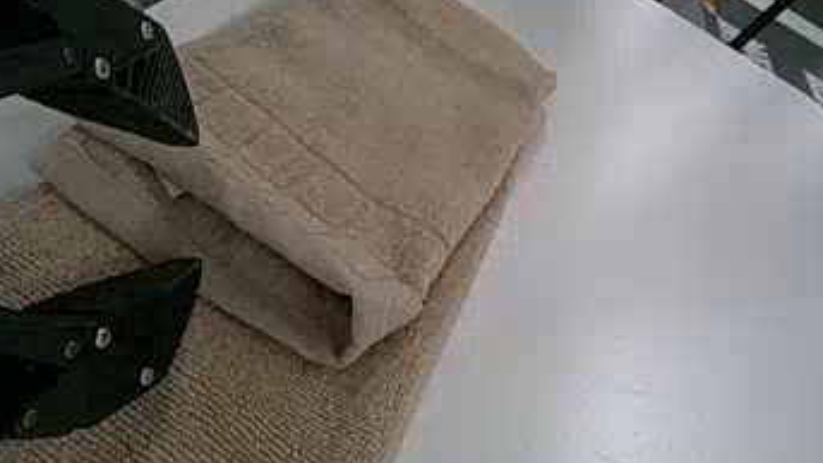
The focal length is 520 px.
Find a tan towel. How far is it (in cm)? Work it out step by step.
Location: (368, 97)
Opposite edges: (182, 45), (460, 239)
Apparent size = sqrt((460 - 182)^2 + (239 - 45)^2) = 339 px
Actual size: about 17.5 cm
Depth = focal length * actual size / apparent size = 520 * 17.5 / 339 = 26.8 cm
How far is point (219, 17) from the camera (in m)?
0.307
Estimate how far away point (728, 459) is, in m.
0.254
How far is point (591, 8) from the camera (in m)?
0.539
